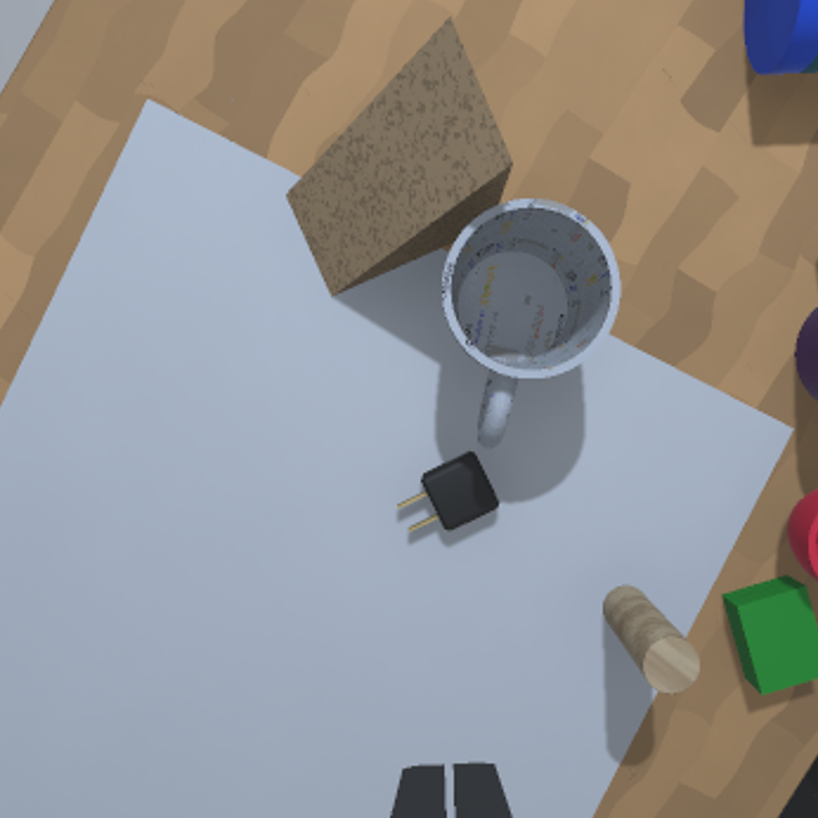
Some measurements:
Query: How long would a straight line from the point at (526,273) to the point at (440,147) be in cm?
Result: 10.4 cm
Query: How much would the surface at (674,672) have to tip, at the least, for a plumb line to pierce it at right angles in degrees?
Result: 0 deg
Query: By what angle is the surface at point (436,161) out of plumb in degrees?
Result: 37 deg
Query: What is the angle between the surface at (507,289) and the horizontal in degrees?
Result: 0 deg
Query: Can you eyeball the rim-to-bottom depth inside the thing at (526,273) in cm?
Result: 7.9 cm
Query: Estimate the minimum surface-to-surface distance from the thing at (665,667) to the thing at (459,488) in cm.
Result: 7.3 cm
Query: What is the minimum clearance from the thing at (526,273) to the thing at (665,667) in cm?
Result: 10.0 cm
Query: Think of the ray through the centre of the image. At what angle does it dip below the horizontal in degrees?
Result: 87 deg
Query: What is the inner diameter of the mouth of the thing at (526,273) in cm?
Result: 6.4 cm
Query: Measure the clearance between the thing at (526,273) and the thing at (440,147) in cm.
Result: 0.6 cm
